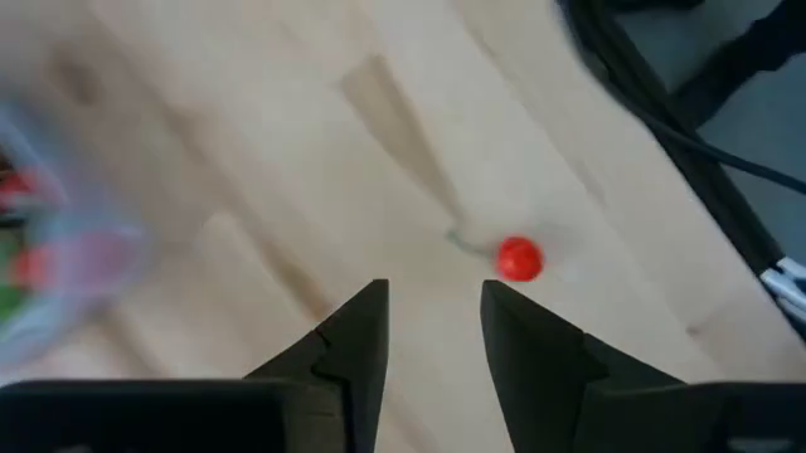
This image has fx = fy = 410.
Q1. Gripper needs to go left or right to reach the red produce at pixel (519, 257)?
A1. Relative to the gripper, the red produce at pixel (519, 257) is on the right.

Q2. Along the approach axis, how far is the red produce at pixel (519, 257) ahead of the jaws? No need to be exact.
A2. Measured along the approach axis, the fingertips are short of the red produce at pixel (519, 257) by 4 inches.

